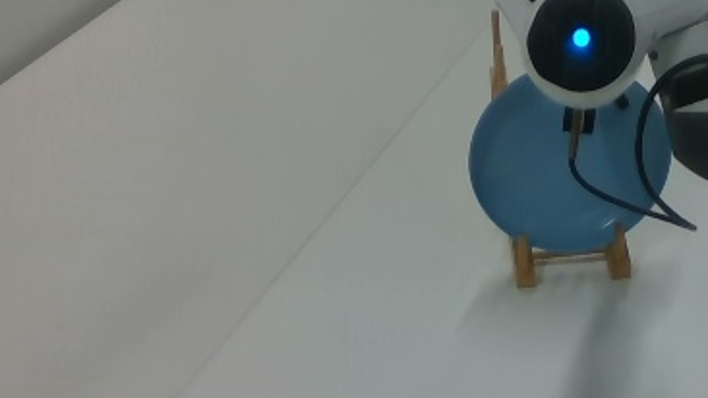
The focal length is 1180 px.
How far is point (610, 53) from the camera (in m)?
0.755
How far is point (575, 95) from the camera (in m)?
0.784
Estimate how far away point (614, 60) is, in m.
0.756
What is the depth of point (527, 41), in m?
0.779
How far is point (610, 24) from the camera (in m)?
0.751
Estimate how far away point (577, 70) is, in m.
0.762
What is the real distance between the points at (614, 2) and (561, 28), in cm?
3.7
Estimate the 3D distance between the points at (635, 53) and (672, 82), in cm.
5.8
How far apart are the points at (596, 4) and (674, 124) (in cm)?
11.4
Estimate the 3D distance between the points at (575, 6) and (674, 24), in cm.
6.8
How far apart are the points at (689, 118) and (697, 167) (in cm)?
3.8
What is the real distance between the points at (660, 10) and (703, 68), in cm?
5.2
